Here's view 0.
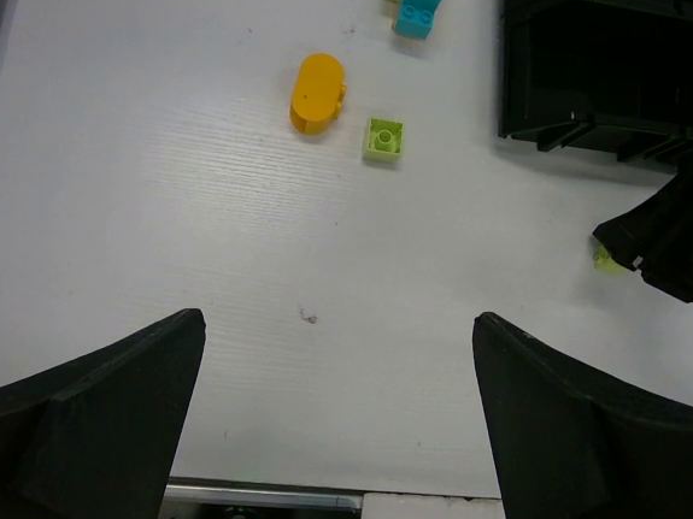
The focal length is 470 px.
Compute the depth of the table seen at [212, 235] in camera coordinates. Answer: It's about 403 mm away.
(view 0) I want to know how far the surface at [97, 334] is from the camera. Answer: The surface at [97, 334] sits about 380 mm away.
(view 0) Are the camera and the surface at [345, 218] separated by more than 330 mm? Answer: Yes.
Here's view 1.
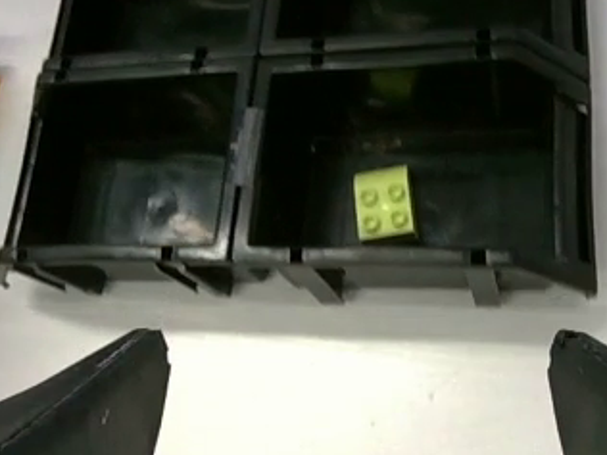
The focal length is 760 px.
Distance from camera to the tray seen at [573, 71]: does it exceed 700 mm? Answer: No.
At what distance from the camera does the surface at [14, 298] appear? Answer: The camera is 510 mm from the surface at [14, 298].
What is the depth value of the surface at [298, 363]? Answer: Approximately 437 mm.
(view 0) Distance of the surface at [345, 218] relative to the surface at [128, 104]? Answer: About 210 mm.
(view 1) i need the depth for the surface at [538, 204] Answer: 423 mm or so.
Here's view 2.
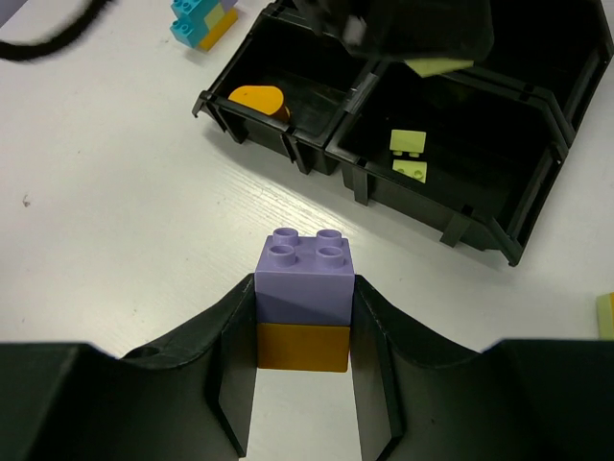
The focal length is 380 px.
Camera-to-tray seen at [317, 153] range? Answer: Depth: 349 mm.
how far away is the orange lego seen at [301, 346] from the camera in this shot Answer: 127 mm, roughly.
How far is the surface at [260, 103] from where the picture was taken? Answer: 398 mm, roughly.
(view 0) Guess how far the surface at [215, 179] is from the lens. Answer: That's 408 mm.
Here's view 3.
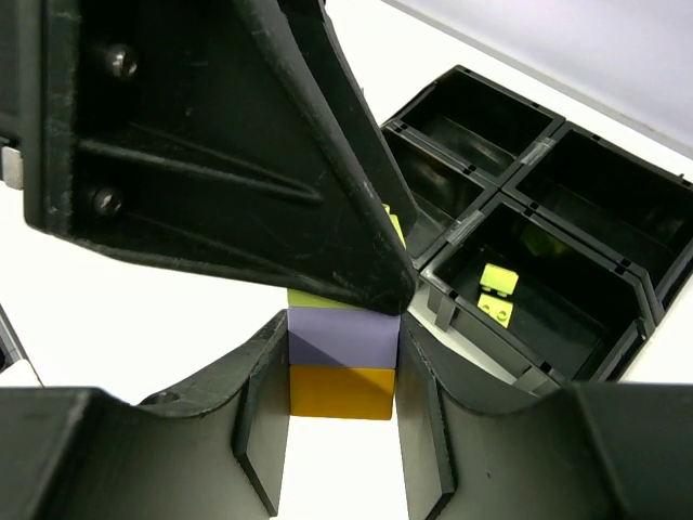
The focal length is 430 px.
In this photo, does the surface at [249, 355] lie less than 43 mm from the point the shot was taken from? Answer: No.
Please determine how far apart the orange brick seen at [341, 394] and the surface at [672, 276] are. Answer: My estimate is 396 mm.
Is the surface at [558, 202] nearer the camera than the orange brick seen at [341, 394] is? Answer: No.
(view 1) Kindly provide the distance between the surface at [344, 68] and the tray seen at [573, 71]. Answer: I get 125 mm.
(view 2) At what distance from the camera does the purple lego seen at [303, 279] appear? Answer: Around 117 mm.
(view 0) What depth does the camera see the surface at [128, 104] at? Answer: The camera is 405 mm from the surface at [128, 104].
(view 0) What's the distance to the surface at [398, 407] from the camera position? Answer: I'd estimate 409 mm.
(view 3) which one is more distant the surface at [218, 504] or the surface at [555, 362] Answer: Farther: the surface at [555, 362]
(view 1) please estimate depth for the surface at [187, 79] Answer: The depth is 439 mm.
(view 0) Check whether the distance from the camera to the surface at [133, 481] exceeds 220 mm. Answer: No.
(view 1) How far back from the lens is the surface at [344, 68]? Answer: The camera is 404 mm from the surface at [344, 68].
